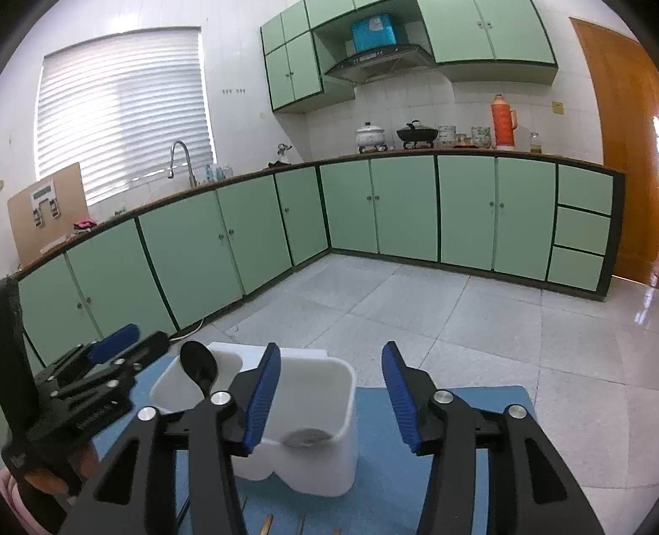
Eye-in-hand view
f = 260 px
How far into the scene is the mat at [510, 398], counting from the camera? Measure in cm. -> 21.7 cm.
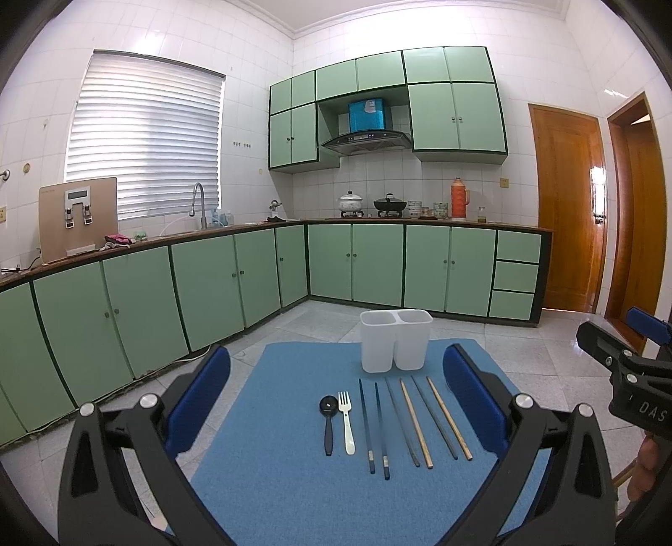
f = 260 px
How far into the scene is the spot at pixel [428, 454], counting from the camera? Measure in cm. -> 30.1 cm.
